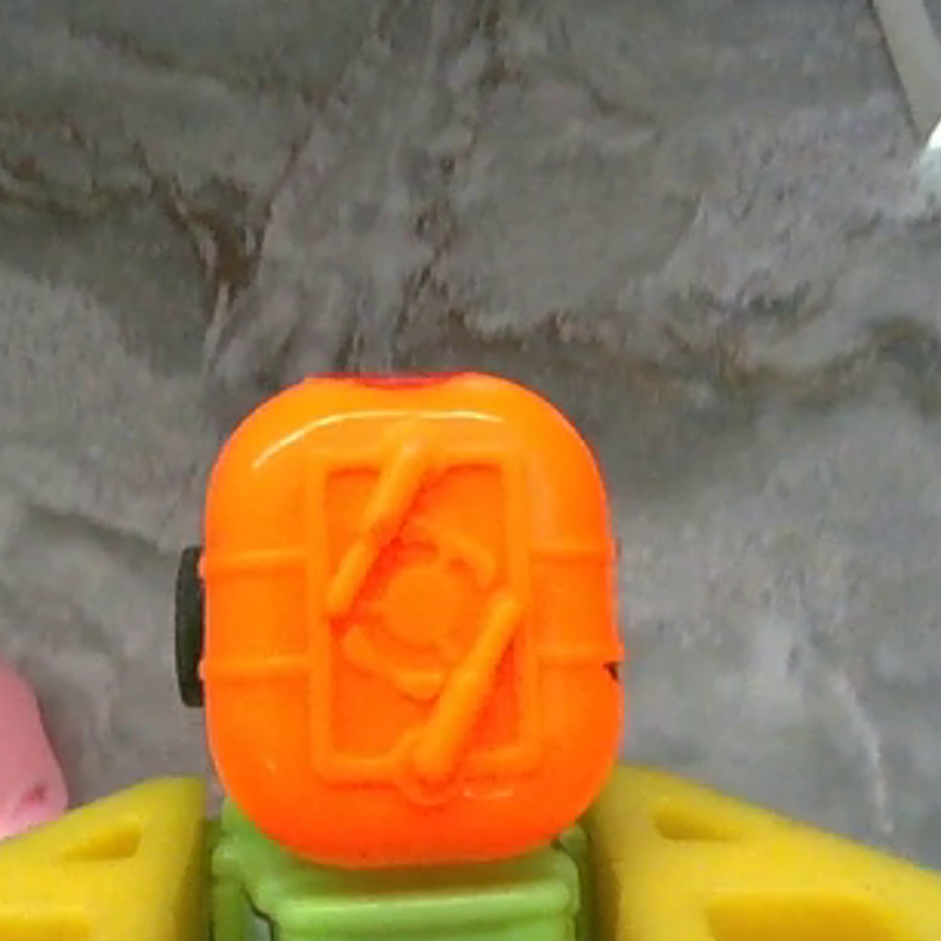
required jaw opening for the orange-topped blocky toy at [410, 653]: 2.4 centimeters
